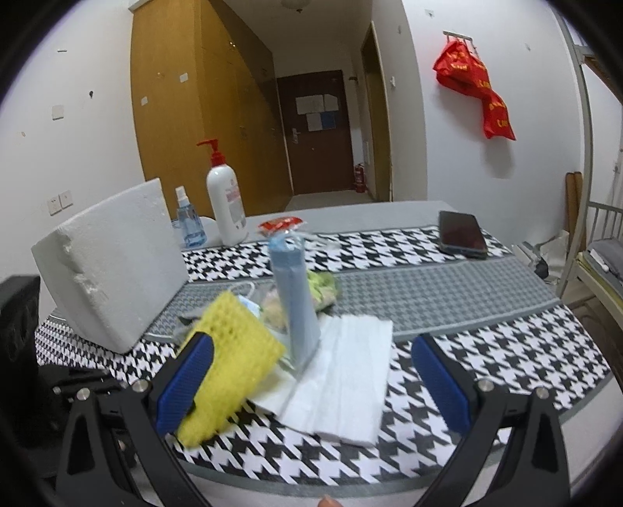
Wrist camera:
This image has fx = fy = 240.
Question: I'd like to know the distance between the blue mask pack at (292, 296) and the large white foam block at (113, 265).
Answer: 0.21 m.

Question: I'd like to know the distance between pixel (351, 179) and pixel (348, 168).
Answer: 0.19 m.

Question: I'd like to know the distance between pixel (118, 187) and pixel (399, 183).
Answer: 2.07 m.

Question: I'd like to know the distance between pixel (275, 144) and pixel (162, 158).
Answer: 1.98 m.

